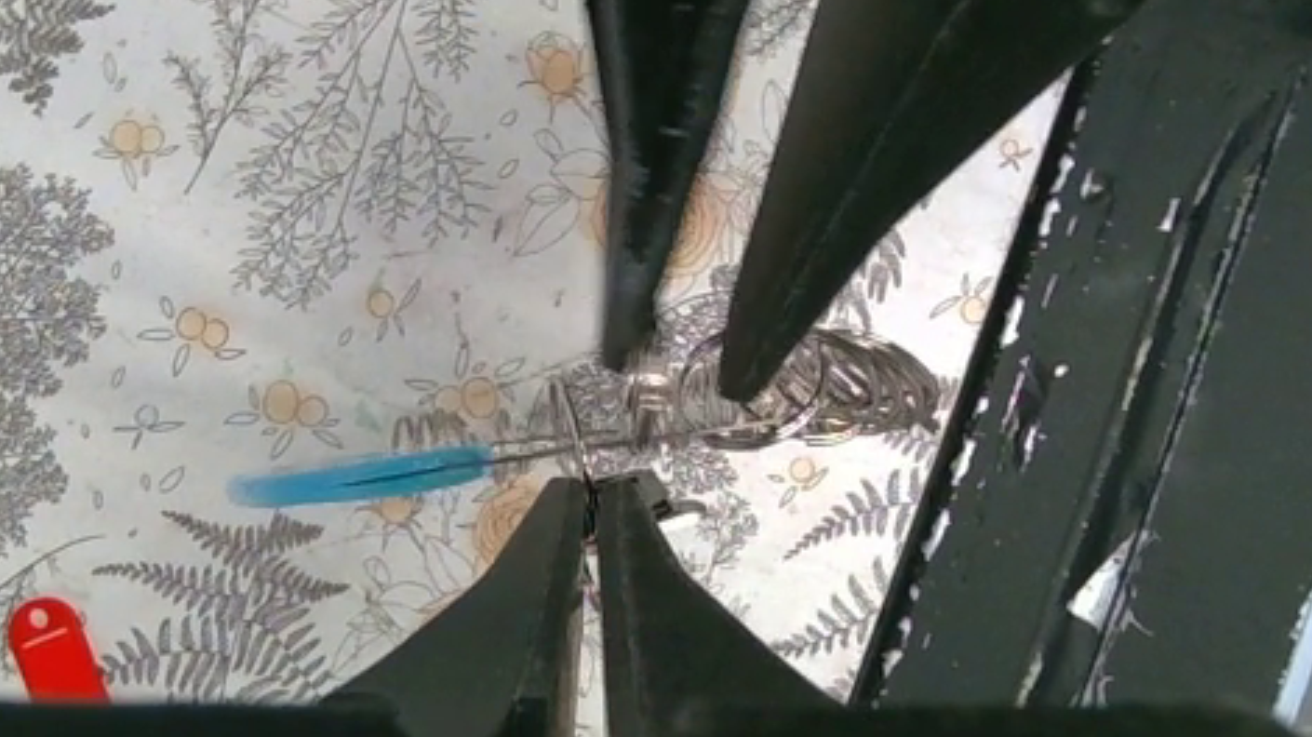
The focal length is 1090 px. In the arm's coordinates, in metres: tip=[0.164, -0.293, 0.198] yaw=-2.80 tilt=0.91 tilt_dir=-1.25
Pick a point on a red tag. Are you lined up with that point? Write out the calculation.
Red tag: at (51, 646)
Where the gripper would land if it went straight down: (576, 438)
Error right in the picture ≈ -0.160 m
Error up in the picture ≈ -0.064 m
Picture right, in the arm's axes = (cos(yaw), sin(yaw)) = (cos(-2.80), sin(-2.80)) = (-0.942, -0.335)
Picture up, in the arm's axes = (-sin(yaw), cos(yaw)) = (0.335, -0.942)
Move = error right × picture right + error up × picture up = -0.160 × (-0.942, -0.335) + (-0.064) × (0.335, -0.942) = (0.129, 0.114) m
Target = tip + move = (0.164, -0.293) + (0.129, 0.114) = (0.293, -0.179) m
Length of the move = √(0.129² + 0.114²) = 0.172 m
Lined up (within 0.02 m)? 0.172 ≥ 0.02, so no
